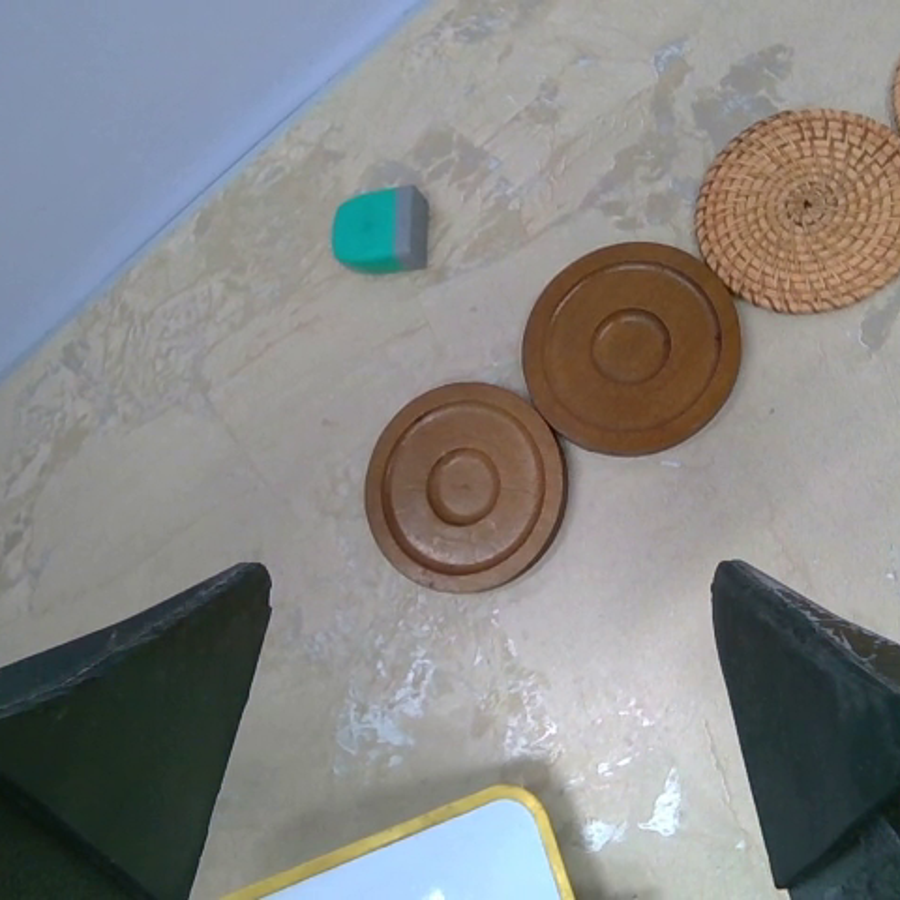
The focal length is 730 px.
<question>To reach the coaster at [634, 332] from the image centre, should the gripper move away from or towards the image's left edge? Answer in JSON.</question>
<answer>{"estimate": "away from"}</answer>
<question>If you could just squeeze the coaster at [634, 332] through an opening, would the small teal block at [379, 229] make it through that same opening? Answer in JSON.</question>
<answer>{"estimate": "yes"}</answer>
